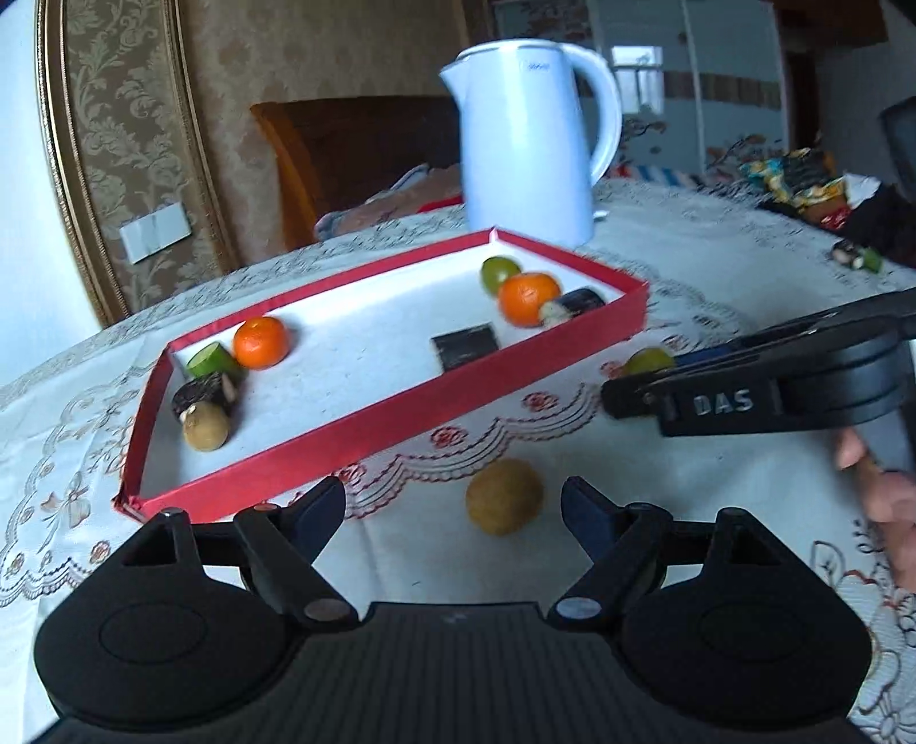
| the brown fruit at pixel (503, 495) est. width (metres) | 0.031 |
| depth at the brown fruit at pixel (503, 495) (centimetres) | 15.2 |
